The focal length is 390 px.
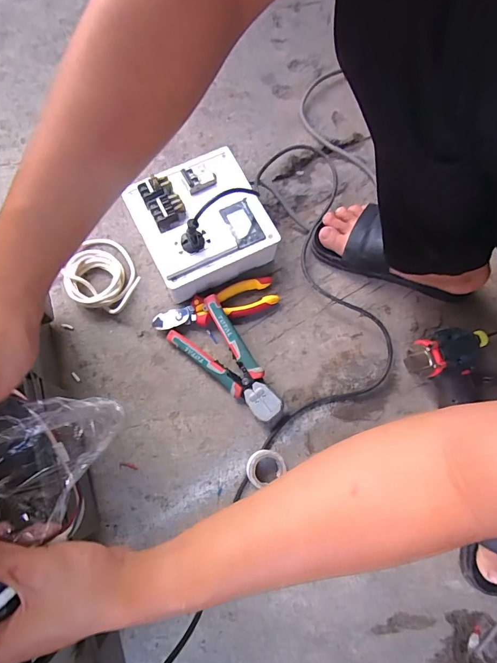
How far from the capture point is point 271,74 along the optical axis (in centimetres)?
79.2

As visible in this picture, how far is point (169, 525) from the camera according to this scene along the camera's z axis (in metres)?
0.53

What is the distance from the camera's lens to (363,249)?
625 millimetres

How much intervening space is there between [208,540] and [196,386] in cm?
32.8

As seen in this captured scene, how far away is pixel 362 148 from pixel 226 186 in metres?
0.28

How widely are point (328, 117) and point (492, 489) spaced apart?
0.73m

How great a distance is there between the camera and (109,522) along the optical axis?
52.6cm

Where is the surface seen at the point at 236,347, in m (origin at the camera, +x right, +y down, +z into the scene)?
(-0.019, 0.026, 0.581)

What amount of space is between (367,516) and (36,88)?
0.93 meters

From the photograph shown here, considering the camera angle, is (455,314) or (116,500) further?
(455,314)

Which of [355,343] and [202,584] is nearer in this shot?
[202,584]

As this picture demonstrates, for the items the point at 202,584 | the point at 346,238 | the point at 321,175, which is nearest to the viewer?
the point at 202,584

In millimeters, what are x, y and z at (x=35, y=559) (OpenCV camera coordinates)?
(-141, 151, 237)

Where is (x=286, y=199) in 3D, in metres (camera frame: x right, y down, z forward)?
(0.065, -0.232, 0.708)

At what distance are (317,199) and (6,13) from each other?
76.7cm

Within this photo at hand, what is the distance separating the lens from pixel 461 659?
50.5 cm

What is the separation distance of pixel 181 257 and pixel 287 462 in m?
0.35

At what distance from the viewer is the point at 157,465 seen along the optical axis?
552 mm

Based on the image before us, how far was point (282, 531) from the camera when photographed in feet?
0.88

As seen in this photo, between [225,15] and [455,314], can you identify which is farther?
[455,314]

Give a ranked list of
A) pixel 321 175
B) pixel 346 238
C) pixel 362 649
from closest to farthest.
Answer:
pixel 362 649 < pixel 346 238 < pixel 321 175

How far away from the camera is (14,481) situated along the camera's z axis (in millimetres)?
293

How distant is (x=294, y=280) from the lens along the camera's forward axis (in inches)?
25.84
